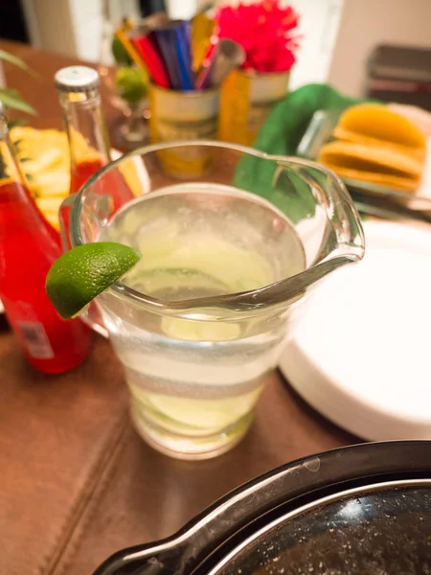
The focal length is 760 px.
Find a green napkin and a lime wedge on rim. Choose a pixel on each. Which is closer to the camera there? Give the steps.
Green napkin: at (286, 145), depth ≈ 86.6 cm
Lime wedge on rim: at (87, 274), depth ≈ 47.8 cm
Compare the depths: 47.8 < 86.6
Closer to the camera: lime wedge on rim
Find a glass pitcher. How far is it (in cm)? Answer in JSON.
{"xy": [210, 279], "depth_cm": 58.6}
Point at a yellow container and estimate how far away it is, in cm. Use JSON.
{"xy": [184, 127], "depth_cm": 83.7}
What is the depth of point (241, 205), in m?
0.623
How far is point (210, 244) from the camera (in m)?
0.610
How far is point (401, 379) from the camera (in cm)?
60.0
